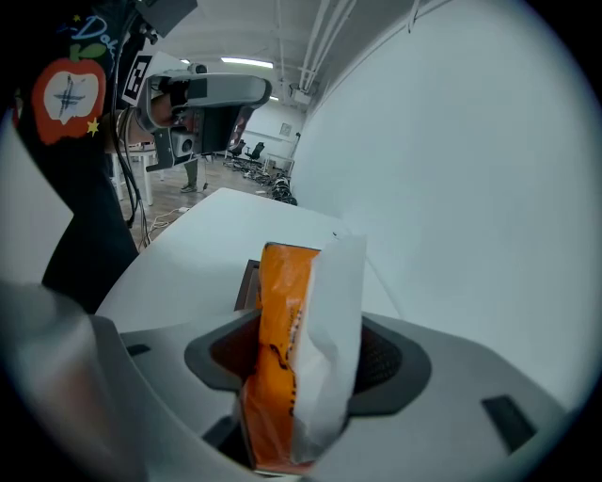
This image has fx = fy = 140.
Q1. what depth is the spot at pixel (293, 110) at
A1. 4.31 m

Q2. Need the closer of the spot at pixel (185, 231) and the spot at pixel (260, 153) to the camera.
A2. the spot at pixel (185, 231)

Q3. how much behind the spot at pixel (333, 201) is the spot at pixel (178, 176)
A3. 1.32 m

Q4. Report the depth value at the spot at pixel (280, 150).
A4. 4.62 m

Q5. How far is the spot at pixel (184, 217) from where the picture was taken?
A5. 0.36 m

